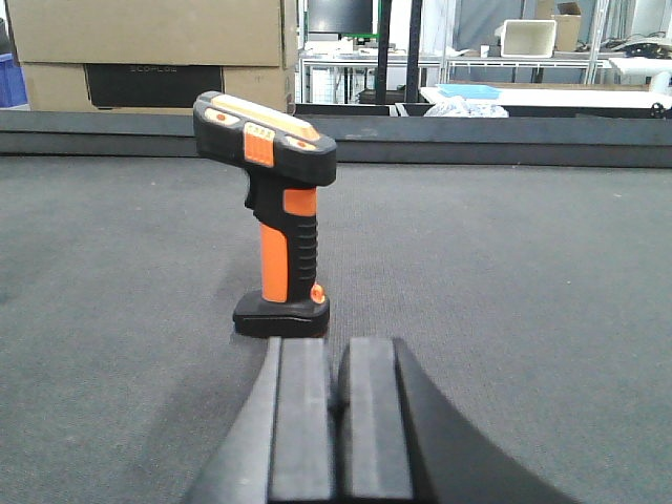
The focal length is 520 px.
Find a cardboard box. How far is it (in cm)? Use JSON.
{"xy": [160, 32], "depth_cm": 92.4}
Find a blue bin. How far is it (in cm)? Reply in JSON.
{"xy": [13, 88], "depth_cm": 167.6}
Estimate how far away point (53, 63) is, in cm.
94.5
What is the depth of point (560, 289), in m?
0.505
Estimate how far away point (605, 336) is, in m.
0.429
